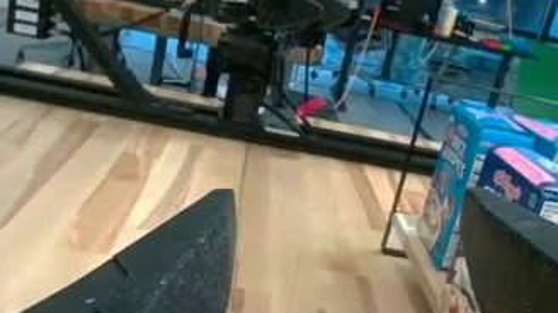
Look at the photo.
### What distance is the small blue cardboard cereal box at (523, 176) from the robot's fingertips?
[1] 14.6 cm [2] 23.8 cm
2

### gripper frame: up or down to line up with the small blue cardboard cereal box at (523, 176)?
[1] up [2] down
2

